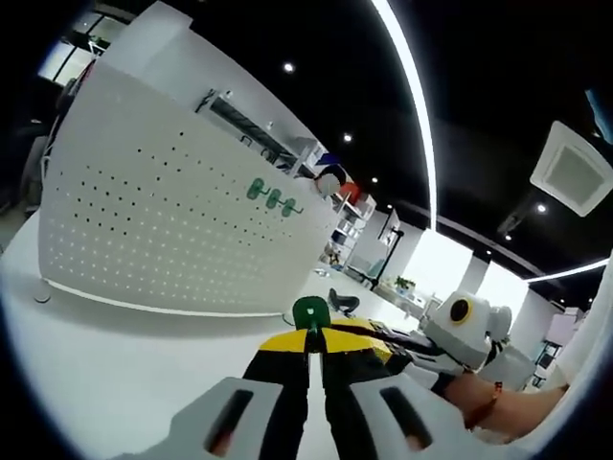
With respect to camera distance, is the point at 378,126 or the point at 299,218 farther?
the point at 378,126

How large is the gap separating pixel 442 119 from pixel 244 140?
275.5 cm

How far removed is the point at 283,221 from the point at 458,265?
18.992 feet

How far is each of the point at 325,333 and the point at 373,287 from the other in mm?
2285

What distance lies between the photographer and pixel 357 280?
8.016 ft

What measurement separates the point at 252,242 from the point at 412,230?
5875 millimetres

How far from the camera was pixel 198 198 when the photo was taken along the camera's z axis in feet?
1.002

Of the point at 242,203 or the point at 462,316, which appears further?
the point at 242,203

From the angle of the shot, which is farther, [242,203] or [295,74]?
[295,74]

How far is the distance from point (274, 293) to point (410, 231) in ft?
18.846

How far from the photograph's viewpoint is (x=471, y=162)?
220.7 centimetres

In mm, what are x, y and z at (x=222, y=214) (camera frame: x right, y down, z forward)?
(-165, -39, 352)

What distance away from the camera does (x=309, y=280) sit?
124.5 cm

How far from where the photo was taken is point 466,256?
441.6cm

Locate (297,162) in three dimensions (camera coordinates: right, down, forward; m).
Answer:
(-0.197, -1.018, 2.727)

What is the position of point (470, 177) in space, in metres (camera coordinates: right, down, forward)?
(2.679, -0.958, 2.527)

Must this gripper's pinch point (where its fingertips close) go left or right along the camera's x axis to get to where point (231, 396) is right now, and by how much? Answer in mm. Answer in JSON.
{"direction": "left", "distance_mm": 23}

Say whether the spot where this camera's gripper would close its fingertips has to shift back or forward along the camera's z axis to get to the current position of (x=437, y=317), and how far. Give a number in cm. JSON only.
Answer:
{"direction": "forward", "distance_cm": 4.7}

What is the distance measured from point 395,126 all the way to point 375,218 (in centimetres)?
336.4

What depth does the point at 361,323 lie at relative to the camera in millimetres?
157

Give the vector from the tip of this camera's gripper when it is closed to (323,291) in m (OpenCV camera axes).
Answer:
(0.072, 0.282, 1.028)

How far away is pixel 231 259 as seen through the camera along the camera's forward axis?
1.333 feet

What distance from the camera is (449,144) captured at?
2.206m

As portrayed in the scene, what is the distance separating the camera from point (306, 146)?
275.8 cm

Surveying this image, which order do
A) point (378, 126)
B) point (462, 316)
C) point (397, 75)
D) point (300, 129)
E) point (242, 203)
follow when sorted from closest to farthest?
point (462, 316), point (242, 203), point (397, 75), point (378, 126), point (300, 129)

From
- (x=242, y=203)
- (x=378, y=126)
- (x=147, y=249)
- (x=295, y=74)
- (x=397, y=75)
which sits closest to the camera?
(x=147, y=249)

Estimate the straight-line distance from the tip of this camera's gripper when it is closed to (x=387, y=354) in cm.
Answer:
6.2
